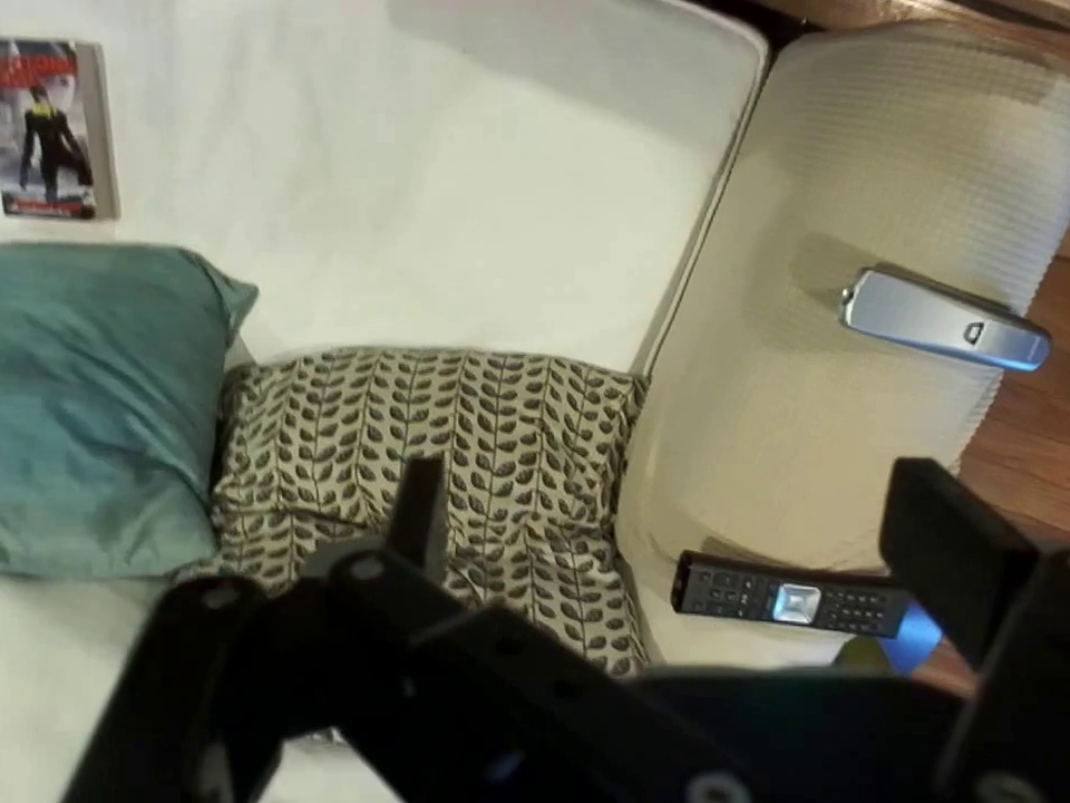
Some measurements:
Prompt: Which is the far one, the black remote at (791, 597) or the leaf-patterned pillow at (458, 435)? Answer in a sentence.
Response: The leaf-patterned pillow is more distant.

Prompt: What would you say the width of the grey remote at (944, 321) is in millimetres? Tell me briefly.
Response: About 47 mm, judging by the image.

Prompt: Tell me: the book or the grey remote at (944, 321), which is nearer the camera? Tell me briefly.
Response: The grey remote.

